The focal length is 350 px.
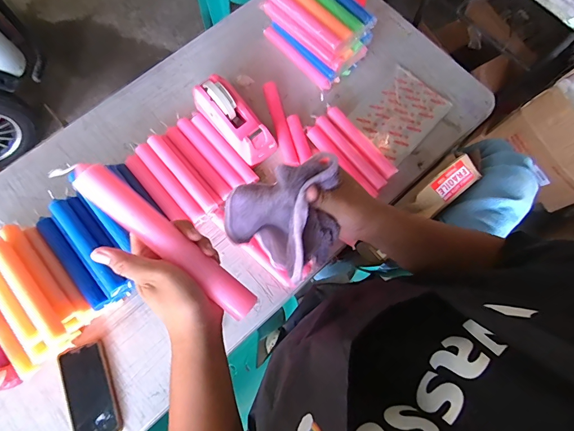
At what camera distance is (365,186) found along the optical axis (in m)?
0.703

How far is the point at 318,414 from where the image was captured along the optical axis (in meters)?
0.244

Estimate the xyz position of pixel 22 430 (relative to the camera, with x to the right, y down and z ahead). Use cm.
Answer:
(-45.0, 36.6, 60.5)

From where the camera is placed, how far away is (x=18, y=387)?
61.7 cm

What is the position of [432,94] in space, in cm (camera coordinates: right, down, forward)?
(32.6, -27.1, 77.3)

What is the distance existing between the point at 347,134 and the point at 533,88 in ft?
2.950

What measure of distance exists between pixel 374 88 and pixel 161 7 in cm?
139.4

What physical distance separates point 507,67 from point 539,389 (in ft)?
4.256

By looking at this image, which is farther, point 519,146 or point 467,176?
point 519,146

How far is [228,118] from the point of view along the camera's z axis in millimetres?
677

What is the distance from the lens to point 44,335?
0.543 metres

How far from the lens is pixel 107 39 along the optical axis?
1.604 metres

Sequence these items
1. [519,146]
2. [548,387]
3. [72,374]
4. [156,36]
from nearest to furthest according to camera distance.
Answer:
[548,387], [72,374], [519,146], [156,36]

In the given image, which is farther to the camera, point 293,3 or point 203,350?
point 293,3

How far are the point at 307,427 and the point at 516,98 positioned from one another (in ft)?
4.577

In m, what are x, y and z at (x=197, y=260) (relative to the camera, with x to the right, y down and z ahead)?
(-0.081, 0.040, 0.321)

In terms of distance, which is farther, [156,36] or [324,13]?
[156,36]

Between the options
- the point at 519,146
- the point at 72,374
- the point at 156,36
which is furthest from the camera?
the point at 156,36

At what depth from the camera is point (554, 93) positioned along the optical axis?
1017 mm

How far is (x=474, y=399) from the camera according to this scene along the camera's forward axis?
21.0 cm

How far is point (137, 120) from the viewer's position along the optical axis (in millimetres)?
758

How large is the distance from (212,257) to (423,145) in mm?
581

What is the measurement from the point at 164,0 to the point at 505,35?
1.470 meters
